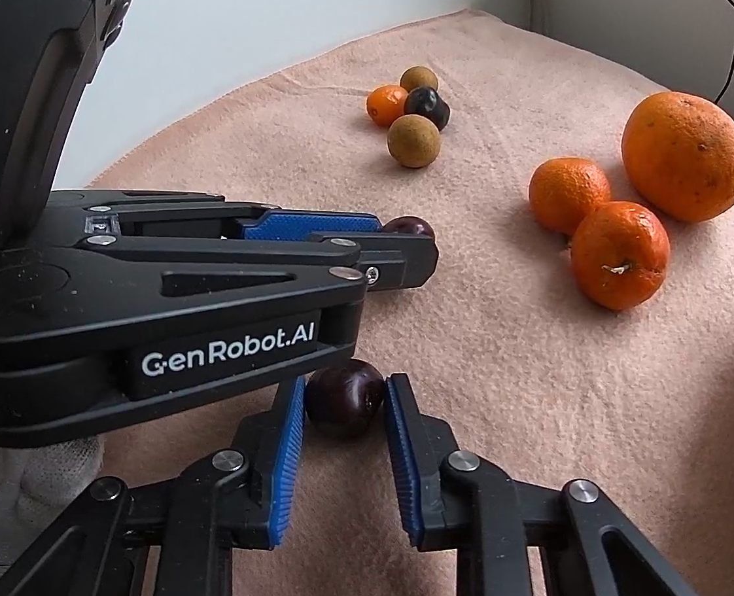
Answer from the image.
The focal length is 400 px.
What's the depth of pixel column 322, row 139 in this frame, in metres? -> Approximately 0.219 metres
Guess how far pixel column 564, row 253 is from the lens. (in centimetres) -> Approximately 15.6 centimetres
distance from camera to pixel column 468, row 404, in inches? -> Approximately 4.9 inches
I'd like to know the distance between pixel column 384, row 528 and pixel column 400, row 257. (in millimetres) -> Approximately 84 millimetres
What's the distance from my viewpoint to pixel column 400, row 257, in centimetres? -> Approximately 12.8 centimetres
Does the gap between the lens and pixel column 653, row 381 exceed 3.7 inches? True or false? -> True
